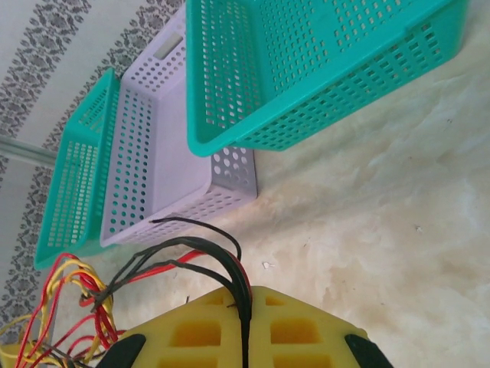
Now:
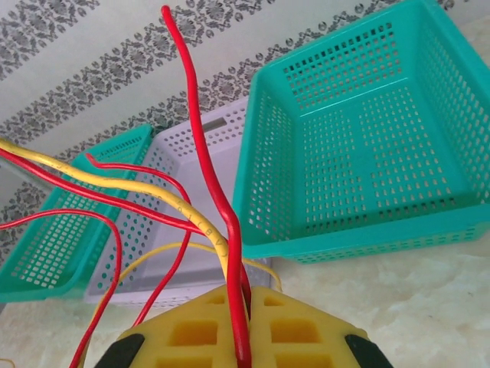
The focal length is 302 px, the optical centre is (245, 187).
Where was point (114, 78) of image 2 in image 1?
[59, 31]
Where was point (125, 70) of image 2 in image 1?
[64, 17]
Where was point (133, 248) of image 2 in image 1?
[134, 190]
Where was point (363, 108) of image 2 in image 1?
out of view
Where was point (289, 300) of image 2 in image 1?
on the gripper
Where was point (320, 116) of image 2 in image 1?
out of view
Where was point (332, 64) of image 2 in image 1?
out of view
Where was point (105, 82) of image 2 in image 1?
[53, 38]
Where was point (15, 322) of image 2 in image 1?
[73, 282]
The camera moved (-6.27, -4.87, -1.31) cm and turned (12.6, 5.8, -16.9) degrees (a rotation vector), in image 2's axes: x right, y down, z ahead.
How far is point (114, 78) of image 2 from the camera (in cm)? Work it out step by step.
In image 1: (59, 31)
Lens distortion: small
Without the rotation = (59, 31) rotated by (-12.6, -5.8, 16.9) degrees = (80, 53)
Disparity in x = 80 - 114 = -34 px
Pixels from centre = 80 - 245 = -165 px
Depth = (focal length * move right - pixels from centre * move ahead) / disparity = (302 * (-6.27) - (-165) * (-1.31)) / (-34) = (-1893.54 - 216.15) / (-34) = -2109.69 / (-34) = 62.0 cm
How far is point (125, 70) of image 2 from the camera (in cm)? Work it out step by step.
In image 1: (64, 17)
Lens distortion: small
Without the rotation = (64, 17) rotated by (-12.6, -5.8, 16.9) degrees = (90, 43)
Disparity in x = 90 - 125 = -35 px
Pixels from centre = 90 - 245 = -155 px
Depth = (focal length * move right - pixels from centre * move ahead) / disparity = (302 * (-6.27) - (-155) * (-1.31)) / (-35) = (-1893.54 - 203.05) / (-35) = -2096.59 / (-35) = 59.9 cm
